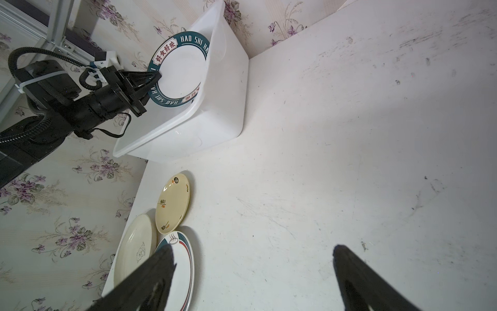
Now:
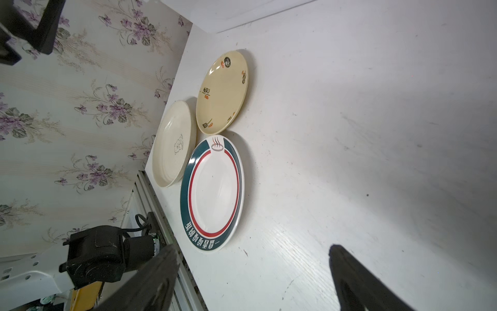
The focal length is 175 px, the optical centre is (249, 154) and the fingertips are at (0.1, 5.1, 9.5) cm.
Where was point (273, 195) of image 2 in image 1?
[213, 259]
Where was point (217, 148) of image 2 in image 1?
[173, 242]
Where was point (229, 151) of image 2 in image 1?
[182, 240]
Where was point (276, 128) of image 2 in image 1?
[209, 215]
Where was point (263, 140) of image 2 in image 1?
[203, 224]
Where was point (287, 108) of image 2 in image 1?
[213, 201]
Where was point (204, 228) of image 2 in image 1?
out of view
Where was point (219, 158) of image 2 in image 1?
[175, 249]
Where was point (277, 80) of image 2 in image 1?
[206, 186]
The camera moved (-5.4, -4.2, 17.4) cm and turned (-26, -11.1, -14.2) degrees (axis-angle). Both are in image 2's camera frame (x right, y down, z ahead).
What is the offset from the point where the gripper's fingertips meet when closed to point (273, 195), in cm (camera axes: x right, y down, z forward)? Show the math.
In image 1: (213, 259)
Lens distortion: small
Corrected for the turn = (213, 259) rotated by (26, 11.1, 14.2) degrees = (238, 162)
Shift in x = 238 - 273 = -35 px
Pixels from centre = 238 - 249 = -11 px
Depth = (focal length * move right - pixels from centre * move ahead) / shift = (175 * (-5.4) - (-11) * 17.4) / (-35) = (-945 - (-191.4)) / (-35) = -753.6 / (-35) = 21.5 cm
Right of the camera: about 3.0 cm
Down from the camera: about 4.7 cm
From the fingertips = (right, down, depth) - fingertips = (3.0, 4.7, 21.5) - (0.1, 5.1, 9.5) = (2.9, -0.4, 12.0) cm
Would the fingertips close on that exact spot? no
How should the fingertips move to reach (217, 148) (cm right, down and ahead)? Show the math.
In image 1: (173, 242)
Lens distortion: small
Corrected for the turn = (173, 242) rotated by (26, 11.1, 14.2) degrees = (208, 140)
Shift in x = 208 - 217 = -9 px, too small to triangulate
Estimated depth: about 31.0 cm
Right of the camera = (x - centre x) * depth / focal length = (217 - 249) * 31.0 / 175 = -5.7 cm
Down from the camera = (y - centre y) * depth / focal length = (148 - 154) * 31.0 / 175 = -1.1 cm
From the fingertips = (right, down, depth) - fingertips = (-5.7, -1.1, 31.0) - (0.1, 5.1, 9.5) = (-5.8, -6.2, 21.5) cm
Would the fingertips close on that exact spot? no
